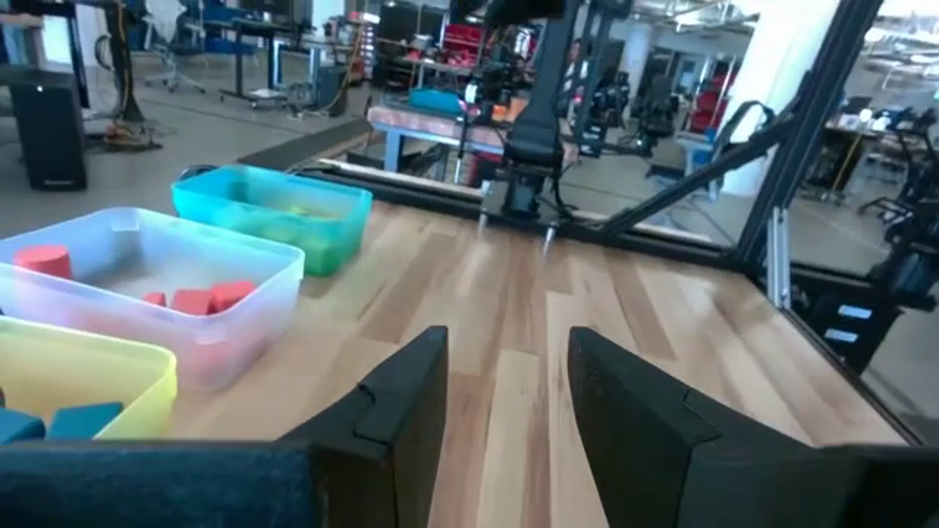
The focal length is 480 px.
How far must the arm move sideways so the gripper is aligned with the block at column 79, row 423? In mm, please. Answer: 213 left
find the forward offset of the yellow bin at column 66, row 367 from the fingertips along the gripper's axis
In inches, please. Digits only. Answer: 4.9
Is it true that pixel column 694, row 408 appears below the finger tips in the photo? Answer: yep
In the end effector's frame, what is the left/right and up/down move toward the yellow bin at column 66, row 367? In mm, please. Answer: 232 left; 83 down
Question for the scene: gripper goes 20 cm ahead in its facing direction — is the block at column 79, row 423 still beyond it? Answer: nope
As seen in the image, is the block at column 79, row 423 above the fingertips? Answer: nope
